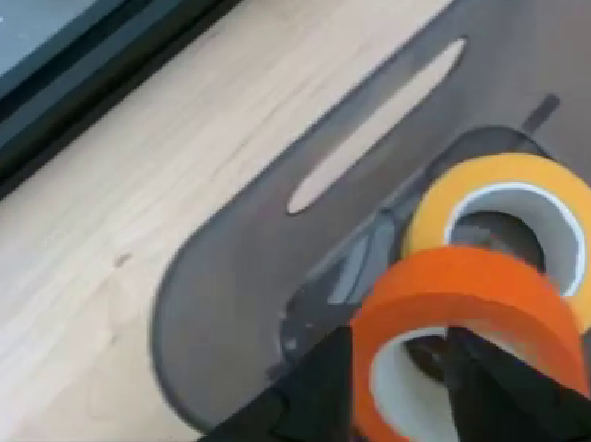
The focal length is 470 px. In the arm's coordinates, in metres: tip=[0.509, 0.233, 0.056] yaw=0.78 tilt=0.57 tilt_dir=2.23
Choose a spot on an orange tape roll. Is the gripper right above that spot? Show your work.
Orange tape roll: pixel (470, 288)
Going straight down, the gripper lands at: (398, 342)
Gap right in the picture ≈ 0.015 m
Gap up in the picture ≈ 0.011 m
Picture right, in the arm's axes = (cos(yaw), sin(yaw)) = (cos(0.78), sin(0.78)) = (0.711, 0.703)
Picture up, in the arm's axes = (-sin(yaw), cos(yaw)) = (-0.703, 0.711)
Move = gap right * picture right + gap up * picture up = 0.015 * (0.711, 0.703) + 0.011 * (-0.703, 0.711) = (0.003, 0.018) m
Target = tip + move = (0.509, 0.233) + (0.003, 0.018) = (0.512, 0.251) m
Distance to move = sqrt(0.003^2 + 0.018^2) = 0.018 m
Lined up (within 0.02 m)? 0.018 < 0.02, so yes
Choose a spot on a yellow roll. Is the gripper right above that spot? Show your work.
Yellow roll: pixel (526, 212)
Going straight down, the gripper lands at: (398, 342)
Gap right in the picture ≈ 0.045 m
Gap up in the picture ≈ 0.040 m
Picture right, in the arm's axes = (cos(yaw), sin(yaw)) = (cos(0.78), sin(0.78)) = (0.711, 0.703)
Picture up, in the arm's axes = (-sin(yaw), cos(yaw)) = (-0.703, 0.711)
Move = gap right * picture right + gap up * picture up = 0.045 * (0.711, 0.703) + 0.040 * (-0.703, 0.711) = (0.004, 0.060) m
Target = tip + move = (0.509, 0.233) + (0.004, 0.060) = (0.513, 0.293) m
Distance to move = sqrt(0.004^2 + 0.060^2) = 0.060 m
Lined up (within 0.02 m)? 0.060 >= 0.02, so no
